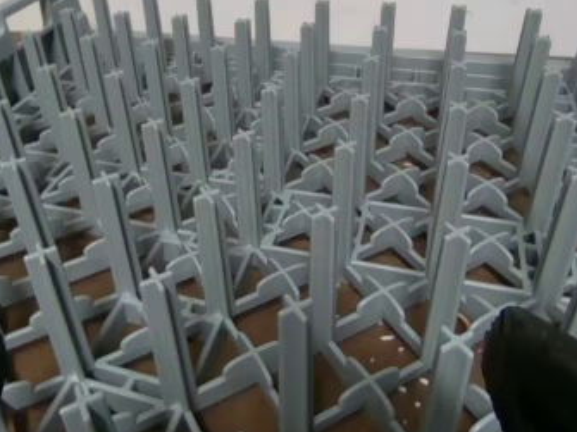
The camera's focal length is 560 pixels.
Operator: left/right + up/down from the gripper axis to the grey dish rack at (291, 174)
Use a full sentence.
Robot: The alignment correction needed for the grey dish rack at (291, 174) in the end effector's frame is 3.9 cm to the right and 12.2 cm down.
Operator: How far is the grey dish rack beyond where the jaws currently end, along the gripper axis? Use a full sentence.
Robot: To be level with the grey dish rack, the gripper must still advance 27.4 cm.
